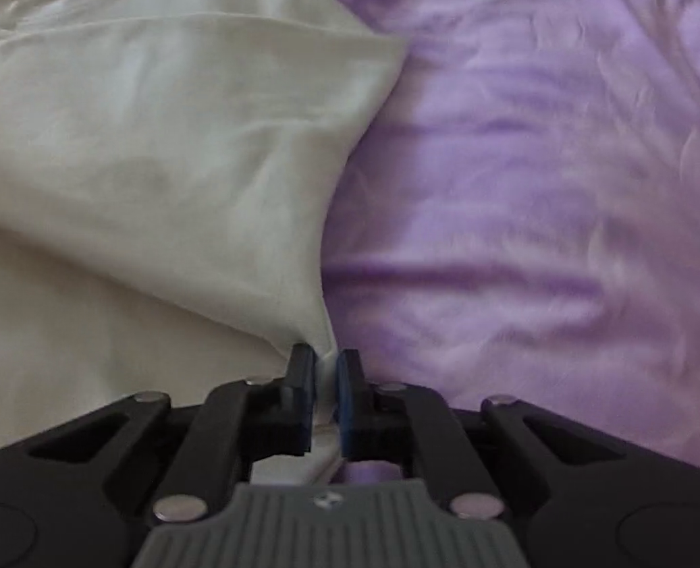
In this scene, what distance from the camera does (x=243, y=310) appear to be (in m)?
0.172

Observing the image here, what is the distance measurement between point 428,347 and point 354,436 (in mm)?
78

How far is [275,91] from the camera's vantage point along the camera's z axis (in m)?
0.238

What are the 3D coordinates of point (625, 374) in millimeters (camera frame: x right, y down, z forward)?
(95, 33, 155)

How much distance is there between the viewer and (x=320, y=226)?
0.192 m

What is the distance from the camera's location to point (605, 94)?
0.250 metres

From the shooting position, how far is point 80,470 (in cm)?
6.1

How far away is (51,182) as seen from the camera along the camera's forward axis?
18.2cm

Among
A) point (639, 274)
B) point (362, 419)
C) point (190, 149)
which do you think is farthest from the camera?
point (190, 149)

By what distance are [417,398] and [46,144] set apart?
204 millimetres

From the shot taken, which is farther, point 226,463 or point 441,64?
point 441,64

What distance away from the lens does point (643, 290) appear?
0.582 ft

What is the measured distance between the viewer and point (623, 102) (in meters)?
0.247

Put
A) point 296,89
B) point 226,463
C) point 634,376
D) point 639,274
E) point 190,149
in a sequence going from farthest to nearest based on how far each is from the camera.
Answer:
point 296,89 → point 190,149 → point 639,274 → point 634,376 → point 226,463

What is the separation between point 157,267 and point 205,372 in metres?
0.041

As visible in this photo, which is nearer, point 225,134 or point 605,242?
point 605,242

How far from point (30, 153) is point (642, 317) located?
26.7cm

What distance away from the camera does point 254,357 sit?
0.588 feet

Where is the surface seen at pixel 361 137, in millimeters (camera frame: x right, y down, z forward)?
(6, -70, 234)

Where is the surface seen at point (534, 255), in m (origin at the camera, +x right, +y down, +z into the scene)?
(0.070, -0.010, 0.183)

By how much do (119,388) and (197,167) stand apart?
97 mm

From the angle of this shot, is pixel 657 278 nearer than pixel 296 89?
Yes
